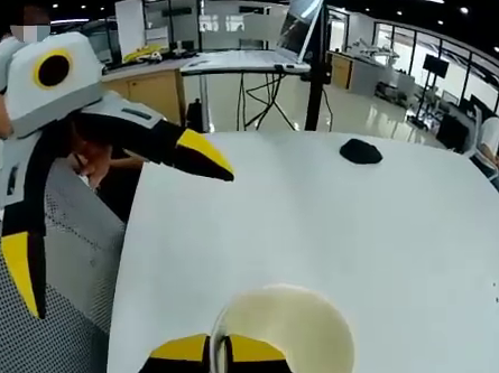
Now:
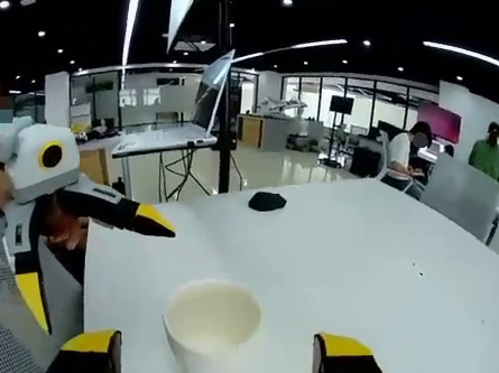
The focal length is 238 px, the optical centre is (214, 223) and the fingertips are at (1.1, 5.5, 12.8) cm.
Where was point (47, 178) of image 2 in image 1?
[52, 100]
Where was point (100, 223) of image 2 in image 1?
[131, 153]
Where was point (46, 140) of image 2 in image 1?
[46, 50]
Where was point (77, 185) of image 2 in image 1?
[100, 105]
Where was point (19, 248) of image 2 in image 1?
[11, 198]
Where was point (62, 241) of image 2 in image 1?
[88, 176]
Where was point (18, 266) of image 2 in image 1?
[6, 223]
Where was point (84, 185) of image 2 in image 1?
[111, 105]
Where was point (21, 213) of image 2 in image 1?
[21, 150]
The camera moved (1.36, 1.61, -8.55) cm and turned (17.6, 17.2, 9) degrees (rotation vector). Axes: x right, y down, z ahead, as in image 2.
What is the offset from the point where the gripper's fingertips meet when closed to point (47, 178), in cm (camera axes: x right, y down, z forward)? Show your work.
Same point in image 1: (52, 100)
Lens distortion: large, but it has little effect on this depth
Corrected for the turn = (52, 100) rotated by (-17.6, -17.2, -9) degrees = (-73, 196)
Shift in x = -73 − 47 = -120 px
Pixels from centre = -73 − 214 = -287 px
Depth = (focal length × move right − pixels from centre × move ahead) / shift = (238 × 1.36 − (-287) × (-8.55)) / (-120) = (323.68 − 2453.85) / (-120) = -2130.17 / (-120) = 17.8 cm
Right of the camera ≈ -15.5 cm
Down from the camera ≈ -4.2 cm
From the fingertips = (right, down, depth) − fingertips = (-15.5, -4.2, 17.8) − (1.1, 5.5, 12.8) = (-16.6, -9.7, 5.0) cm
Between the fingers? no
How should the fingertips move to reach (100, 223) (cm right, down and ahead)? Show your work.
Same point in image 1: (131, 153)
Lens distortion: too large to triangulate
Depth by eye ≈ 24.9 cm
Right of the camera ≈ -13.1 cm
Down from the camera ≈ 0.0 cm
From the fingertips = (right, down, depth) − fingertips = (-13.1, 0.0, 24.9) − (1.1, 5.5, 12.8) = (-14.2, -5.5, 12.1) cm
Between the fingers? no
